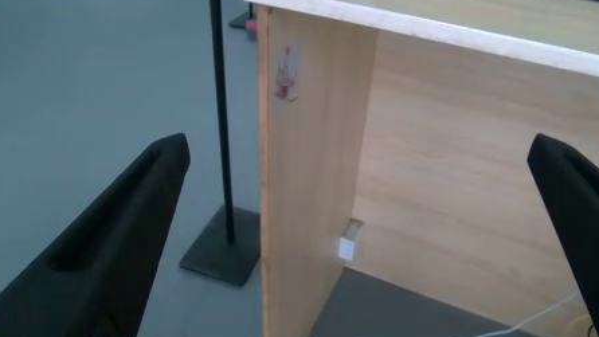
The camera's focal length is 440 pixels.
How far does the camera sit from the surface at (355, 318)? (Unit: m) Leave out the unit.
Answer:
1.15
distance from camera to the surface at (406, 290)? (Unit: m) Leave out the unit.
Answer:
1.19
How far into the scene is the surface at (79, 79), counting from the camera? (Unit: m) Leave out the unit.
Answer:
2.19
When you look at this photo, can you tell me which of the two, the surface at (6, 95) or the surface at (65, 179), is positioned farther away from the camera that took it?
Answer:
surface at (6, 95)
How far away from the viewer does the surface at (207, 245) sit? (Unit: m) Leave out the unit.
Answer:
1.38
How far away from the viewer does the surface at (183, 273) sit? (Unit: m) Leave out the unit.
Answer:
1.30
